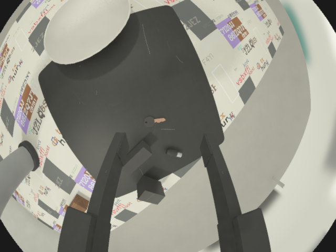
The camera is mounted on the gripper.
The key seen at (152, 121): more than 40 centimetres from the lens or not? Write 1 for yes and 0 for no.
0
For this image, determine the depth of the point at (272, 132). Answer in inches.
around 54.2 inches
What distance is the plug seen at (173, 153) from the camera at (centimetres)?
around 25.0 centimetres
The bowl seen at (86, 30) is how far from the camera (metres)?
around 0.143 metres
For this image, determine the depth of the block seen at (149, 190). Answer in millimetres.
around 223 millimetres
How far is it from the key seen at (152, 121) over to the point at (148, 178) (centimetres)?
around 13.9 centimetres
